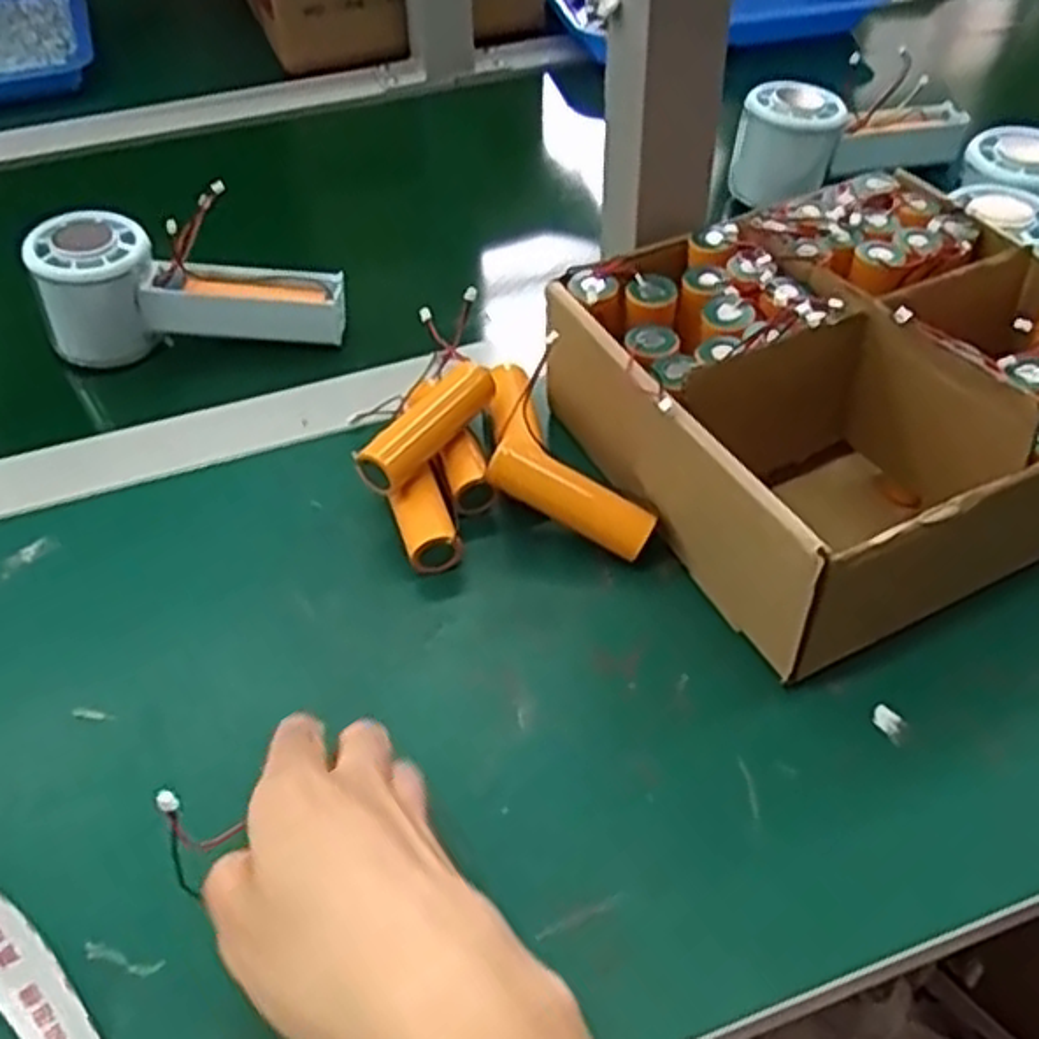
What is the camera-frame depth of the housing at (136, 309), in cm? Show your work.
Edge pixels: (40, 305), (343, 275)
Actual span across the view ~ 15.3 cm
Span in pixels = sqrt((343 - 40)**2 + (305 - 275)**2) = 304 px
Focal length ~ 1020 px
Distance from the camera = focal length * actual span / span in pixels = 1020 * 15.3 / 304 = 51.3 cm
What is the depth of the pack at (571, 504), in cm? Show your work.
Edge pixels: (492, 456), (647, 541)
Actual span across the view ~ 7.2 cm
Span in pixels = sqrt((647 - 492)**2 + (541 - 456)**2) = 177 px
Distance from the camera = focal length * actual span / span in pixels = 1020 * 7.2 / 177 = 41.5 cm
